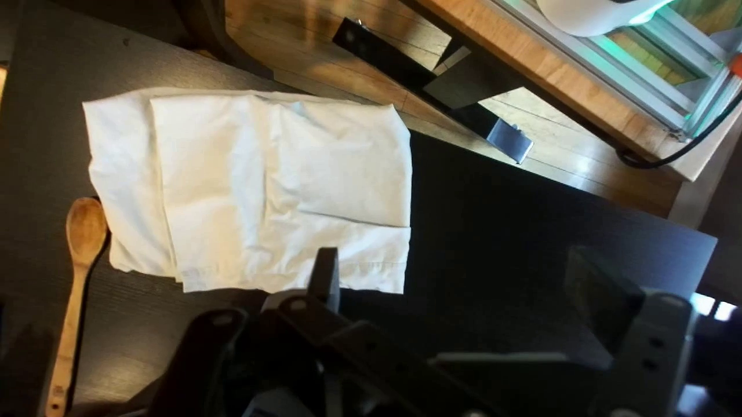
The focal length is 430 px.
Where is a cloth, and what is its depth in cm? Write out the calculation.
Position in the image: (246, 178)
Edges: (96, 189), (410, 191)
Span in the image = sqrt((410 - 96)^2 + (191 - 189)^2) = 314 px
Actual span: about 37.3 cm
Distance from the camera = focal length * actual span / span in the image = 430 * 37.3 / 314 = 51.1 cm
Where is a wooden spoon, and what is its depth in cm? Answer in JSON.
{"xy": [86, 225], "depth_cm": 52.9}
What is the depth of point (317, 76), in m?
1.284
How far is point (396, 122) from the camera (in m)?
0.528
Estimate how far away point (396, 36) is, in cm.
128.0
